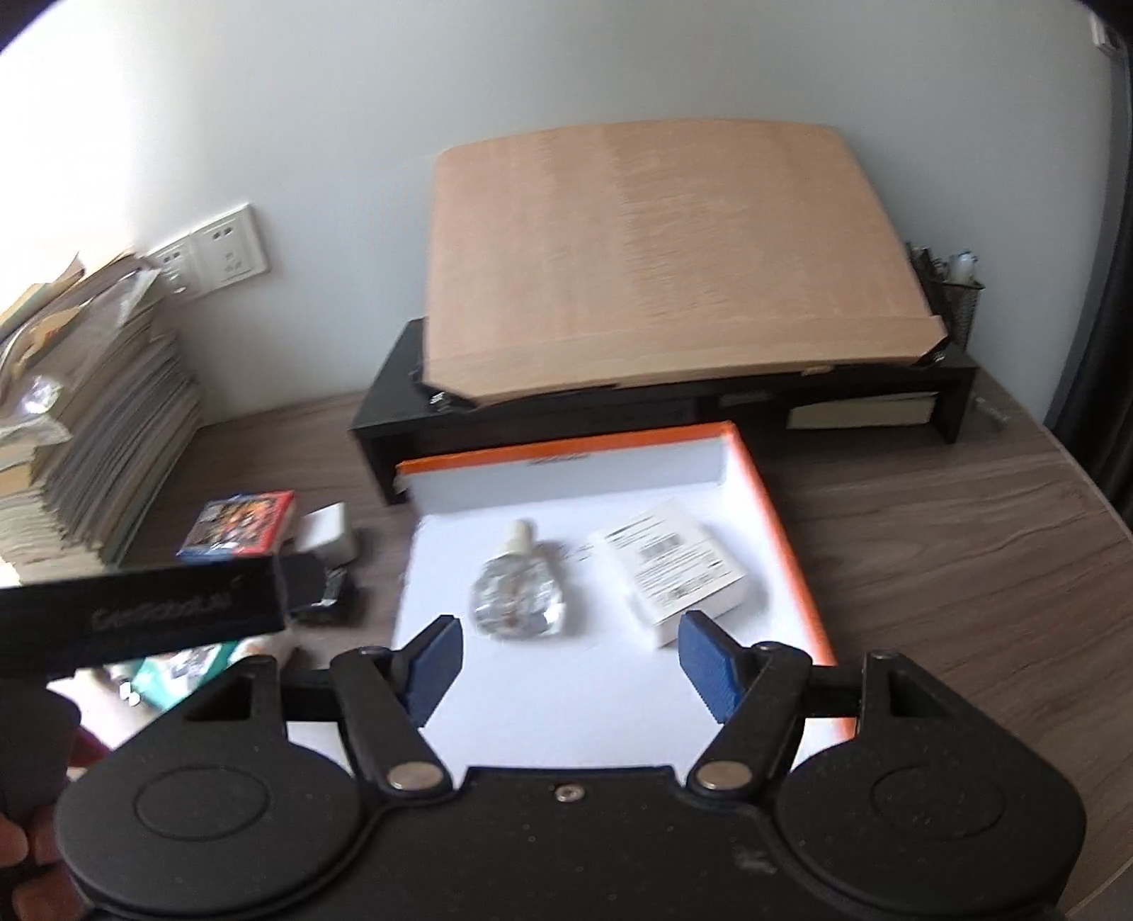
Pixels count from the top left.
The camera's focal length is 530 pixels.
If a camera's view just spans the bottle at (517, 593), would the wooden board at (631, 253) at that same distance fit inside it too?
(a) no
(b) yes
a
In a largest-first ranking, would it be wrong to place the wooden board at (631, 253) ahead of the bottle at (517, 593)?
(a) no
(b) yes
a
